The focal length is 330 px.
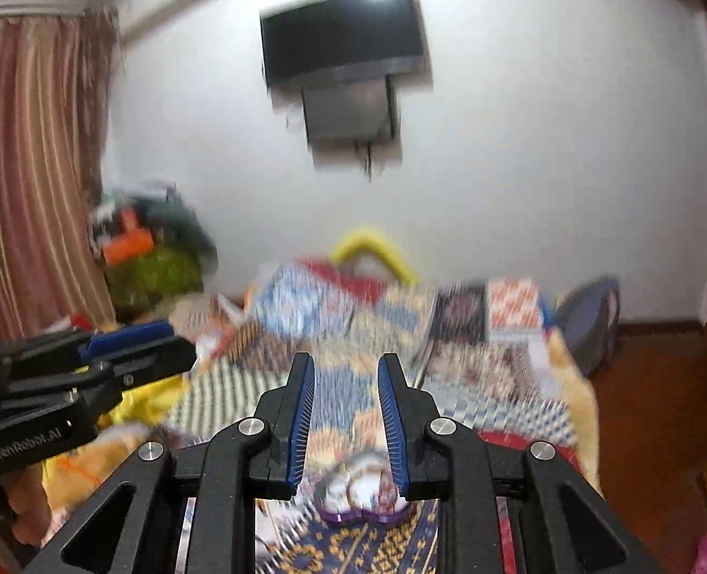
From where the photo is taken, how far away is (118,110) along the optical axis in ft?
5.309

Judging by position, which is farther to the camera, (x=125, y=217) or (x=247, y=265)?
(x=247, y=265)

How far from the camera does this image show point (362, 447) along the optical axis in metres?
0.353

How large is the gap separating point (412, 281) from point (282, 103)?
42.46 inches

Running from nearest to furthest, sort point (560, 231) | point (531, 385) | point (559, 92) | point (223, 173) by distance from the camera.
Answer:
point (531, 385), point (559, 92), point (560, 231), point (223, 173)

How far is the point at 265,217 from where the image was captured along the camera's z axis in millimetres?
1667

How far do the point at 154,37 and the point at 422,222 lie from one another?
79.98 inches

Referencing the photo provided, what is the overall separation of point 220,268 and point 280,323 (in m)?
1.327

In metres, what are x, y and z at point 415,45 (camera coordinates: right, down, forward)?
(0.268, -1.006, 1.093)

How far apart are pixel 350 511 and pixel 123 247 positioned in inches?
64.67

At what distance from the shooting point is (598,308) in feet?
3.678

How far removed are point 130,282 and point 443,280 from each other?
1.637 m

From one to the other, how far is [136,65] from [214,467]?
248.0 cm

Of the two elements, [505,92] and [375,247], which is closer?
[505,92]

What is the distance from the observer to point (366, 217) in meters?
1.530

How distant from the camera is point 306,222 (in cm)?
162.0

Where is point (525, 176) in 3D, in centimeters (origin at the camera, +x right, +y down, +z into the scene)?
(75.8, -48.0, 125.6)

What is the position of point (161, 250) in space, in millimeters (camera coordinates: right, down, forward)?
(-1025, -193, 1557)

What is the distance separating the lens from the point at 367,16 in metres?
1.074

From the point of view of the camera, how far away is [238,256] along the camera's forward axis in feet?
5.937

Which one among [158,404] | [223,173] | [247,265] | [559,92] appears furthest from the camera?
[247,265]

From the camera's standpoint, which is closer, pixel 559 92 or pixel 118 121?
pixel 559 92

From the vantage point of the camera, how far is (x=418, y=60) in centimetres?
112.1
